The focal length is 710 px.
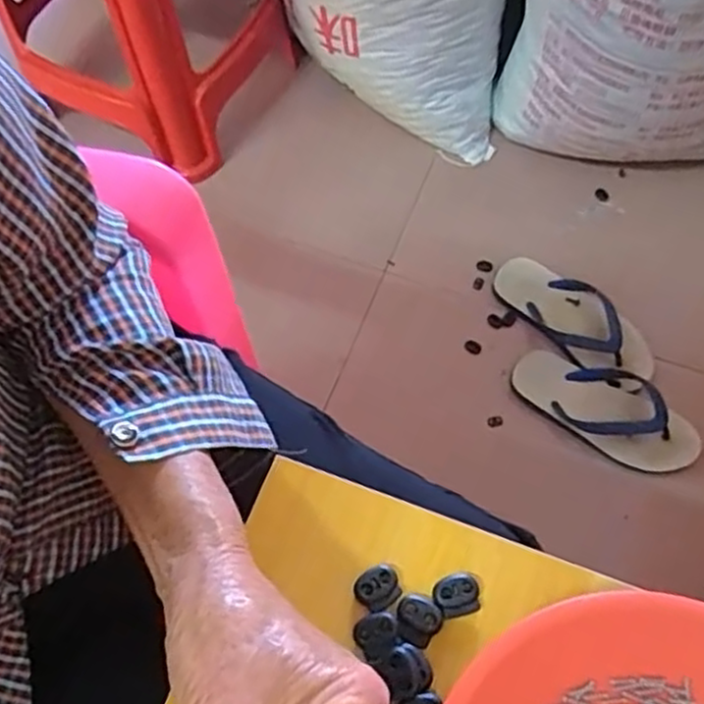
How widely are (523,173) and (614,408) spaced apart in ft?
1.274

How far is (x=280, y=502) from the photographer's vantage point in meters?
0.361

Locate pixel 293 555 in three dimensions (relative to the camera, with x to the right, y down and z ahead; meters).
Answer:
(-0.029, 0.101, 0.346)

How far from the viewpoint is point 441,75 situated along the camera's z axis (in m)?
1.010

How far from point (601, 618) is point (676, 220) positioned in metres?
0.848

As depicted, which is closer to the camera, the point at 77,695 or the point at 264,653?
the point at 264,653

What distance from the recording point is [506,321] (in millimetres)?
956

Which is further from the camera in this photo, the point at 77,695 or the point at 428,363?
the point at 428,363

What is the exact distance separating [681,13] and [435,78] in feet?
1.097

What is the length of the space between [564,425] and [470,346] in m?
0.157

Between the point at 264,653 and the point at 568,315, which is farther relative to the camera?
the point at 568,315

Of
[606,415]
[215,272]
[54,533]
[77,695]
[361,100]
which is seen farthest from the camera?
[361,100]

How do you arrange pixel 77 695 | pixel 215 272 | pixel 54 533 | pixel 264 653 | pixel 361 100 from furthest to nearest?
pixel 361 100 > pixel 215 272 > pixel 77 695 > pixel 54 533 > pixel 264 653

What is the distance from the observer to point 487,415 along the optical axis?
2.965 ft

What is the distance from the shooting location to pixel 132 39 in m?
0.897

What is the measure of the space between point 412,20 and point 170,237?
62.1cm

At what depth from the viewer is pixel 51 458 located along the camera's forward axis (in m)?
0.386

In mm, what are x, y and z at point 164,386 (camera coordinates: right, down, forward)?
(-89, 18, 341)

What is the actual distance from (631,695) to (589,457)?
0.587m

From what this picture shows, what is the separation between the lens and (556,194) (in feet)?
3.422

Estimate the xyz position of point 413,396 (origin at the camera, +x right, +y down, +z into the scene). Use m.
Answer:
(0.080, 0.060, 0.919)

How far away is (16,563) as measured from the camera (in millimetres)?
362

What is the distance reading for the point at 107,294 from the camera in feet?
1.198
